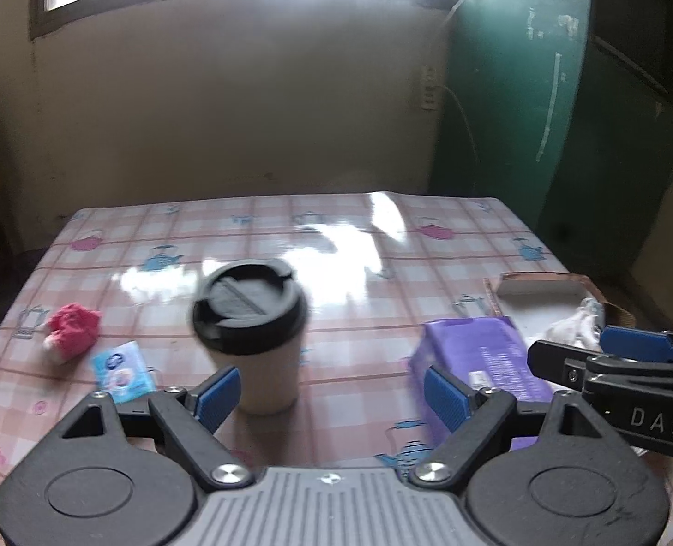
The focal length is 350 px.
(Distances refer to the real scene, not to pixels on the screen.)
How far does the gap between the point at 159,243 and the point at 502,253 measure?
51.0 centimetres

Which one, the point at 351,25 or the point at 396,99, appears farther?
the point at 396,99

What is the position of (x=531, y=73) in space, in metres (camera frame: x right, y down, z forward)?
(0.475, -0.500, 0.648)

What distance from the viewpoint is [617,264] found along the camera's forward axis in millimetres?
970

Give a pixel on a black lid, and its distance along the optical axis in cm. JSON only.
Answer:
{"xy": [252, 338], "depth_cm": 19.6}

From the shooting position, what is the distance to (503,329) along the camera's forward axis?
0.269 meters

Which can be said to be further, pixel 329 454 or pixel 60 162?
pixel 60 162

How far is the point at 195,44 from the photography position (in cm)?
76.3

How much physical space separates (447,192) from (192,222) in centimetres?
90.8

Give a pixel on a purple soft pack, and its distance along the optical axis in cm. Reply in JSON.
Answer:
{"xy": [478, 360], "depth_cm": 23.9}

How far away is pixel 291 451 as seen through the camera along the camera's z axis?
246mm

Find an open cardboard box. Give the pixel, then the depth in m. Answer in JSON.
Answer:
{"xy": [542, 292], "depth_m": 0.409}

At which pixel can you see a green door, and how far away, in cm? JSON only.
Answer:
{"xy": [510, 93], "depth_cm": 73.8}

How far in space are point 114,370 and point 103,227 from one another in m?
0.330

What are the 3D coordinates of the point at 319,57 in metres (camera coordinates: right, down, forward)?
(-0.050, -0.643, 0.886)

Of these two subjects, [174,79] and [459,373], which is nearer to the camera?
[459,373]

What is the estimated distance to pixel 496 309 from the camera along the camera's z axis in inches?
14.17

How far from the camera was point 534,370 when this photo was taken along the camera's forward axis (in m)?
0.143

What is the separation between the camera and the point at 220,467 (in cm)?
5.9

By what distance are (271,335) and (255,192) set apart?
0.982 metres

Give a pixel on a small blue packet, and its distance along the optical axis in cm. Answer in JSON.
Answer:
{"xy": [122, 376], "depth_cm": 25.2}

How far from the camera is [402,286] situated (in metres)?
0.416
